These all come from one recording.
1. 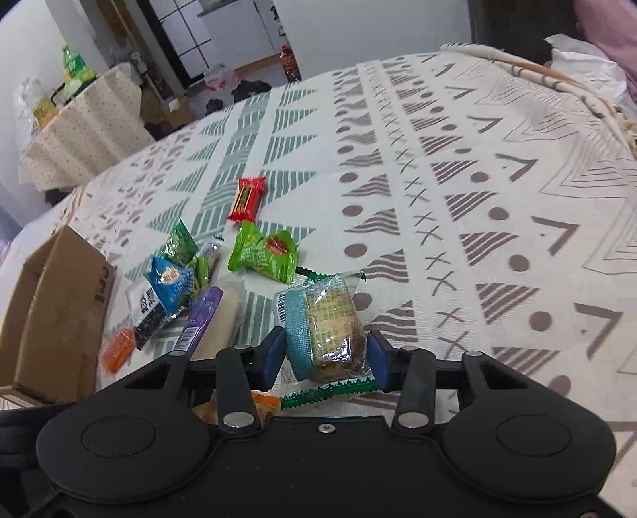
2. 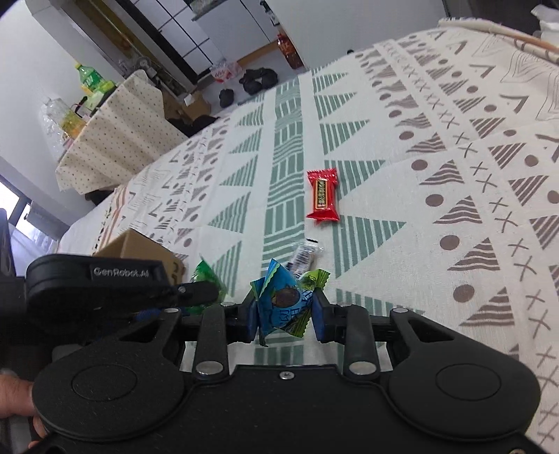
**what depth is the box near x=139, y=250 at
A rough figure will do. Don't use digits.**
twenty-eight centimetres

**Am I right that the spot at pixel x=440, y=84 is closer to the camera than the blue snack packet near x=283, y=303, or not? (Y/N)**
N

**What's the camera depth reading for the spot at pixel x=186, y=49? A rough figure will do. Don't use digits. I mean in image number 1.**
two hundred thirty-one centimetres

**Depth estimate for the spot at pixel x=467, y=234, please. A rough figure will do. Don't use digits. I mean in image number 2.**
eighteen centimetres

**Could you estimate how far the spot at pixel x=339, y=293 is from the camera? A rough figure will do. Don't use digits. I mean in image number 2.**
twenty-two centimetres

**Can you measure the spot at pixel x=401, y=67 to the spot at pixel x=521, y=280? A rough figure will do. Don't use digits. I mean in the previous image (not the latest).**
forty-two centimetres

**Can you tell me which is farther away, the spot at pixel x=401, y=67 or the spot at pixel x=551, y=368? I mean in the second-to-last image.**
the spot at pixel x=401, y=67

